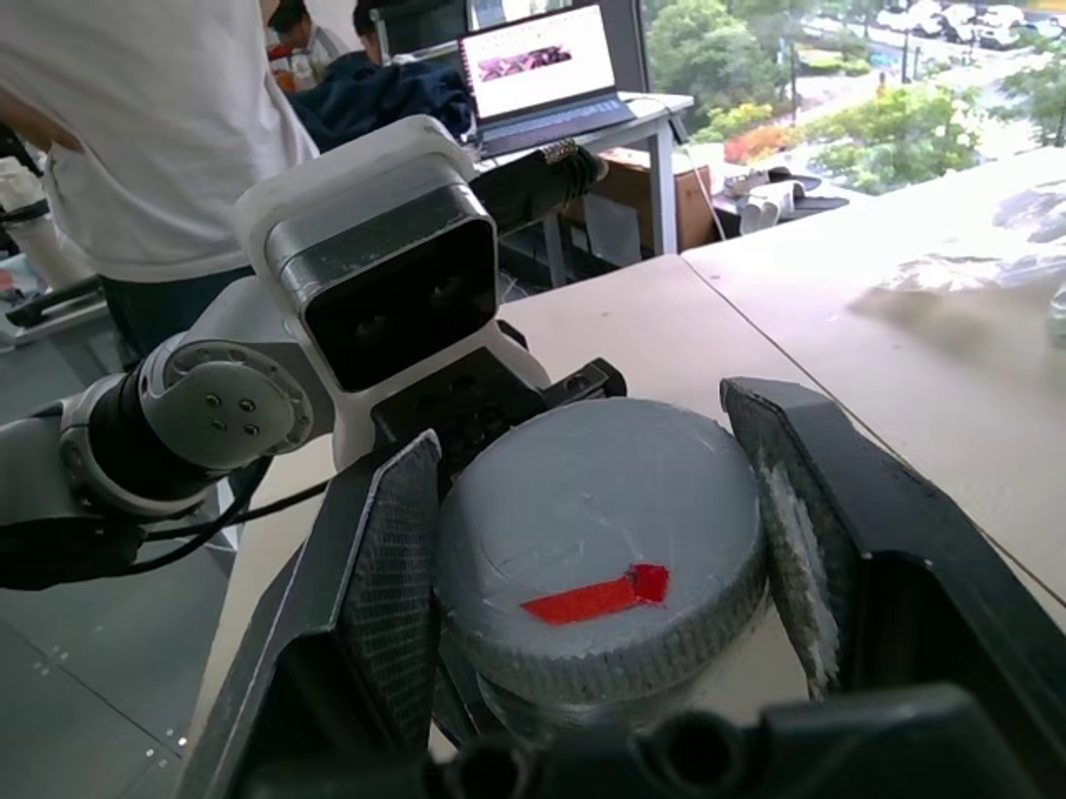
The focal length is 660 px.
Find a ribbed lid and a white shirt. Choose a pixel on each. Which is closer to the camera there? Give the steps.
Ribbed lid: pixel (602, 516), depth ≈ 8.7 cm
White shirt: pixel (149, 119), depth ≈ 98.6 cm
Comparison: 8.7 < 98.6
Answer: ribbed lid
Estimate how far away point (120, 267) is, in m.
1.012
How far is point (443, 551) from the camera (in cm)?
9.1
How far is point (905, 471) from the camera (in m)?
0.069
